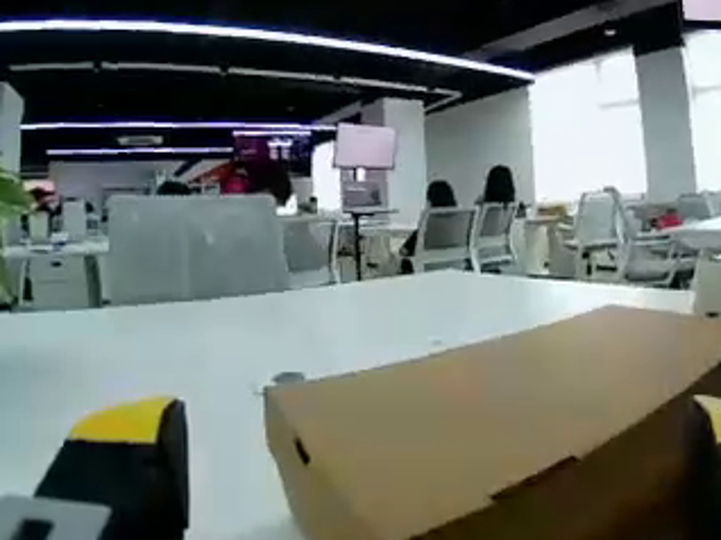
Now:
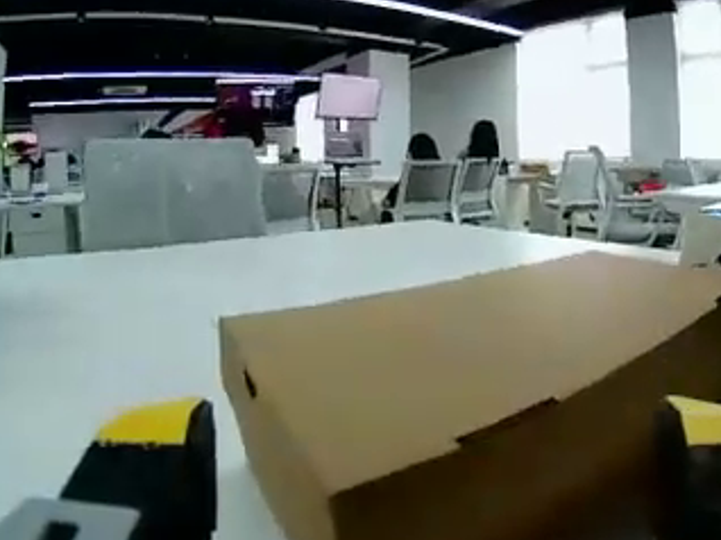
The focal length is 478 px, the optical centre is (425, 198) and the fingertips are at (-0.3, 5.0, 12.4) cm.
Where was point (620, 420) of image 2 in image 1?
[640, 472]
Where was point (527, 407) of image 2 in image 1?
[549, 466]
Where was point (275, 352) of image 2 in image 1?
[322, 419]
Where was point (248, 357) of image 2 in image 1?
[296, 425]
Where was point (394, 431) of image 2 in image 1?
[445, 491]
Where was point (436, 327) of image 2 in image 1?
[473, 394]
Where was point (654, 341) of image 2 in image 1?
[669, 397]
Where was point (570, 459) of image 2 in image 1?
[594, 502]
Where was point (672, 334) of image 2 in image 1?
[685, 389]
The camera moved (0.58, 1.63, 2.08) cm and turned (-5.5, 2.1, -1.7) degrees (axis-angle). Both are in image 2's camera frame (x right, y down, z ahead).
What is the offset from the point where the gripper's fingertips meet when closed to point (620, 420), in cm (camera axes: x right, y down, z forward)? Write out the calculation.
Same point in image 1: (640, 472)
Lens distortion: too large to triangulate
Depth ≈ 16.7 cm
Right of the camera ≈ 7.9 cm
Down from the camera ≈ 9.0 cm
From the fingertips = (right, down, depth) - fingertips = (7.9, 9.0, 16.7) - (-0.3, 5.0, 12.4) = (8.2, 4.0, 4.3) cm
Between the fingers? no
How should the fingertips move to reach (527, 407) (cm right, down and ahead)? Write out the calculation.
Same point in image 1: (549, 466)
Lens distortion: too large to triangulate
Depth ≈ 13.9 cm
Right of the camera ≈ 3.2 cm
Down from the camera ≈ 6.6 cm
From the fingertips = (right, down, depth) - fingertips = (3.2, 6.6, 13.9) - (-0.3, 5.0, 12.4) = (3.5, 1.6, 1.5) cm
Between the fingers? maybe
